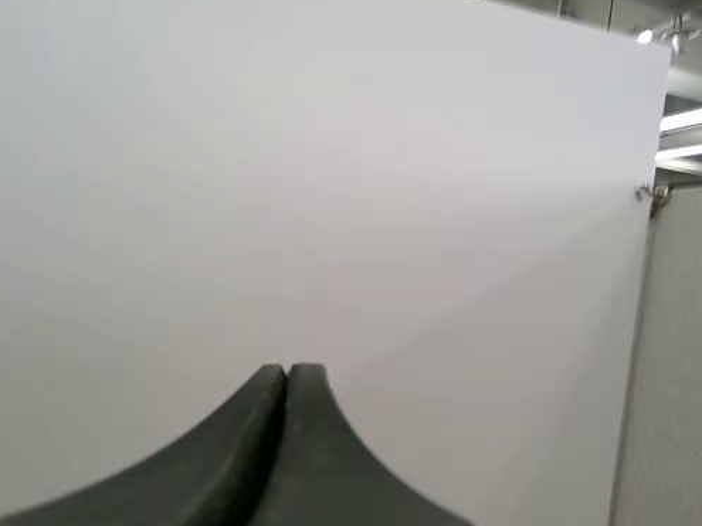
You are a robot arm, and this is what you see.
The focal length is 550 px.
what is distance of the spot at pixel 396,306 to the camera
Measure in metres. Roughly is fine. 0.50 meters.
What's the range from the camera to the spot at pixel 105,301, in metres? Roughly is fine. 0.44 meters.
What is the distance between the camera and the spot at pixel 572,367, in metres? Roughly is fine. 0.54 meters.
